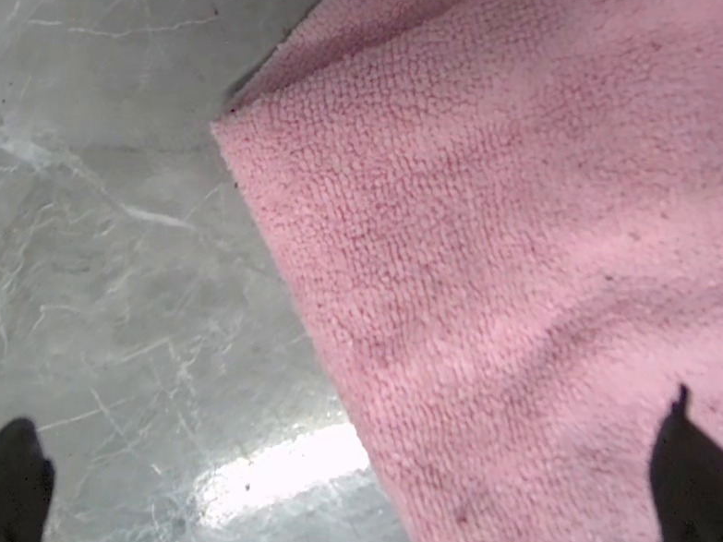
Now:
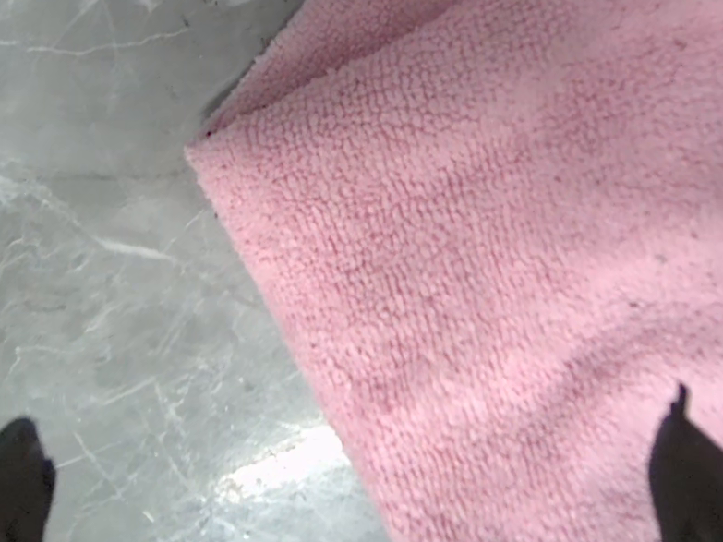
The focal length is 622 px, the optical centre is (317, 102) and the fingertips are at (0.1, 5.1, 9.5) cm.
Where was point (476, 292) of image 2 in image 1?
[468, 262]
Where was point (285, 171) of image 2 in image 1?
[302, 144]
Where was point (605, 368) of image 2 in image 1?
[581, 334]
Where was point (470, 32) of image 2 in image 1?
[471, 27]
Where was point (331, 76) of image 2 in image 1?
[346, 61]
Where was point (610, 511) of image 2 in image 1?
[583, 464]
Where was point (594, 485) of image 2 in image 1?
[568, 440]
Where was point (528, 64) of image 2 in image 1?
[522, 56]
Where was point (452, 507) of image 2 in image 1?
[440, 458]
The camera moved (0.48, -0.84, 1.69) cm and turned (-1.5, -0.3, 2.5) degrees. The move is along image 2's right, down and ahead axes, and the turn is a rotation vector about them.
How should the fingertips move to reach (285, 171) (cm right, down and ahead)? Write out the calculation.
In image 1: (302, 144)
Lens distortion: small
With the camera's turn undone = (302, 144) rotated by (1.5, 0.3, -2.5) degrees = (307, 128)
Shift in y = 128 − 171 = -43 px
Pixels from centre = 128 − 102 = 26 px
Depth = (focal length × move down − pixels from centre × move ahead) / shift = (622 × (-0.84) − 26 × 1.69) / (-43) = (-522.48 − 43.94) / (-43) = -566.42 / (-43) = 13.2 cm
Right of the camera = (x − centre x) × depth / focal length = (285 − 317) × 13.2 / 622 = -0.7 cm
Down from the camera = (y − centre y) × depth / focal length = (171 − 102) × 13.2 / 622 = 1.5 cm
From the fingertips = (right, down, depth) − fingertips = (-0.7, 1.5, 13.2) − (0.1, 5.1, 9.5) = (-0.8, -3.6, 3.7) cm
If I closed now, would that point be between the fingertips? no
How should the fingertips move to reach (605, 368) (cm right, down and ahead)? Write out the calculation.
In image 1: (581, 334)
Lens distortion: small
With the camera's turn undone = (581, 334) rotated by (1.5, 0.3, -2.5) degrees = (592, 304)
Shift in y = 304 − 368 = -64 px
Pixels from centre = 304 − 102 = 202 px
Depth = (focal length × move down − pixels from centre × move ahead) / shift = (622 × (-0.84) − 202 × 1.69) / (-64) = (-522.48 − 341.38) / (-64) = -863.86 / (-64) = 13.5 cm
Right of the camera ≈ 6.2 cm
Down from the camera ≈ 5.4 cm
From the fingertips = (right, down, depth) − fingertips = (6.2, 5.4, 13.5) − (0.1, 5.1, 9.5) = (6.1, 0.3, 4.0) cm
If I closed now, would that point be between the fingertips? no
